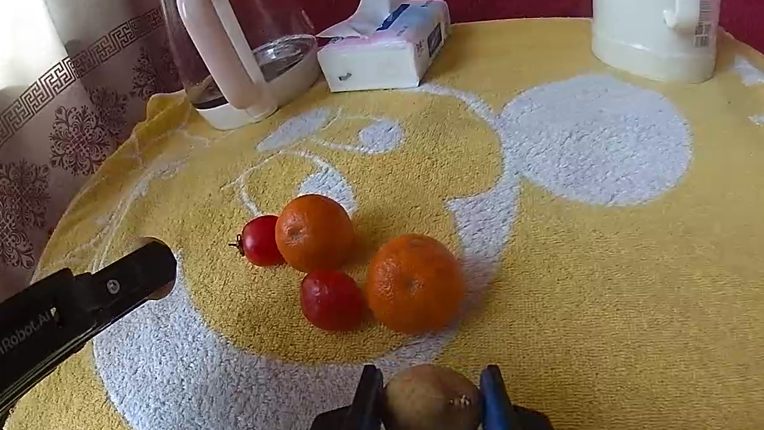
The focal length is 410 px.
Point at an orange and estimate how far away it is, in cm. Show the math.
Pixel: (415, 285)
Endpoints: (405, 333), (424, 236)
Size in the image = sqrt((424 - 405)^2 + (333 - 236)^2) = 99 px
Actual size: about 4.0 cm
Depth = focal length * actual size / size in the image = 410 * 4.0 / 99 = 16.6 cm
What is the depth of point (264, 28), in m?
0.328
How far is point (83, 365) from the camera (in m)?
0.203
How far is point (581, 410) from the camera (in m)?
0.140
